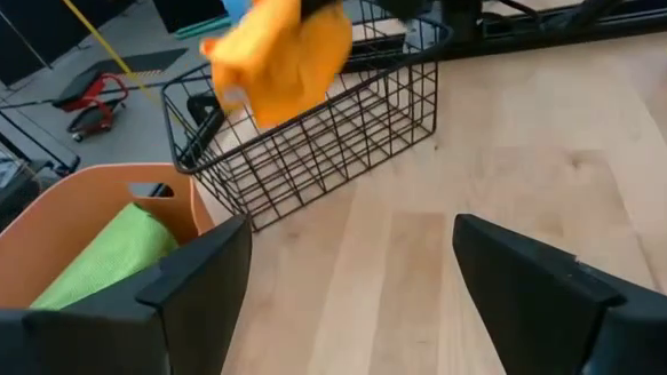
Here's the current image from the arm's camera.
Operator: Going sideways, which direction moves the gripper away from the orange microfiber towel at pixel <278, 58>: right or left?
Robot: right
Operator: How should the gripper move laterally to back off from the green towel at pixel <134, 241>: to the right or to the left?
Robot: right
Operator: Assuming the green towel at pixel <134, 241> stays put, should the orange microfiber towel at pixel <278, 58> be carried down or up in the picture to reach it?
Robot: down
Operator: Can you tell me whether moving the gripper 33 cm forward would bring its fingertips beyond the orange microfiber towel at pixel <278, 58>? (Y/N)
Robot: Y
